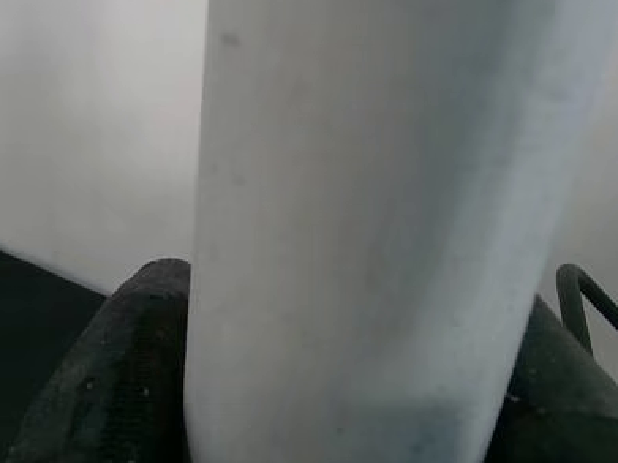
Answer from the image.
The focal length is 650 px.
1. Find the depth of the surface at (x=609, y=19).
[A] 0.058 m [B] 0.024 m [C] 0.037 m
[A] 0.058 m
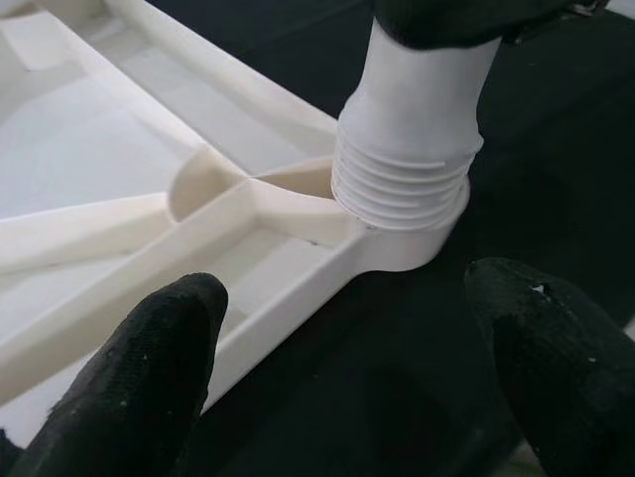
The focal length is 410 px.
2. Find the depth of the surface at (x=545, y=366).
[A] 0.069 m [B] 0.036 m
[A] 0.069 m
